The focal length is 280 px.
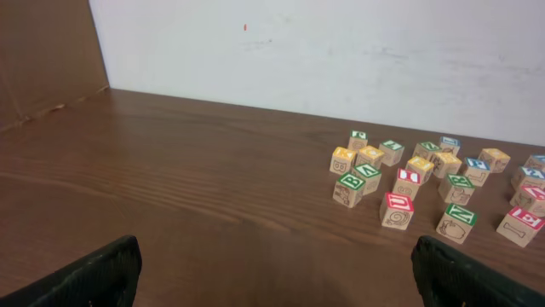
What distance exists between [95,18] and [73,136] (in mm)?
309

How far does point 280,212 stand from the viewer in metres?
0.348

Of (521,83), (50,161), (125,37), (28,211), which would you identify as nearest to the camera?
(28,211)

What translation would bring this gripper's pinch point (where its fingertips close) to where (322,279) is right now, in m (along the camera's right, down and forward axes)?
(0.048, 0.090, 0.177)

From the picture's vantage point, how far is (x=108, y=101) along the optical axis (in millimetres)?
618

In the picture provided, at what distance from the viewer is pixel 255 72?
60.2 cm

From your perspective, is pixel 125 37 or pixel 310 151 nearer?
pixel 310 151

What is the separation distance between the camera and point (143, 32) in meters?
0.609

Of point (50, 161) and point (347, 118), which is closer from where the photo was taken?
point (50, 161)

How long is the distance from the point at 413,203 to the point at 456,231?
0.225ft

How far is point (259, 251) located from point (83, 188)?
0.255 m

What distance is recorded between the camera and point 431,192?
404mm

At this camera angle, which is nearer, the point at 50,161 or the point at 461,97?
the point at 50,161

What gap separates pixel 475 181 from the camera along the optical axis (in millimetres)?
419

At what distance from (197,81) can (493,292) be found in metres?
0.652

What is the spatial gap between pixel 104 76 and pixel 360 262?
70.3 centimetres

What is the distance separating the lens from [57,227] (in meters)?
0.307

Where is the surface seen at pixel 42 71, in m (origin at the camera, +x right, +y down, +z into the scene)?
(-0.447, -0.159, 0.526)

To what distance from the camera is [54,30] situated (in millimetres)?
538

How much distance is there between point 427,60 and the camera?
1.719 ft

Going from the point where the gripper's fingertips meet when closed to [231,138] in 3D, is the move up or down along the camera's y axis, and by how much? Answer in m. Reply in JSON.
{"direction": "up", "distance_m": 0.062}

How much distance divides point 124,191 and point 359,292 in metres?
0.309

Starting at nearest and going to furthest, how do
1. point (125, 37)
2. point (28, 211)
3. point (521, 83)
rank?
point (28, 211)
point (521, 83)
point (125, 37)

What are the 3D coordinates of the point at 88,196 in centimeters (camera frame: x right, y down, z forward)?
(-23.8, 5.4, 35.1)

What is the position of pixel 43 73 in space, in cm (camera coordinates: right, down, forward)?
(-44.7, -15.5, 53.0)

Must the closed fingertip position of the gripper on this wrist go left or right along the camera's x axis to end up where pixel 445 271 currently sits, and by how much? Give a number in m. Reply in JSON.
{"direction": "right", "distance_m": 0.050}

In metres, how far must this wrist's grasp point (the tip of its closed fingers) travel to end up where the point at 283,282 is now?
0.194
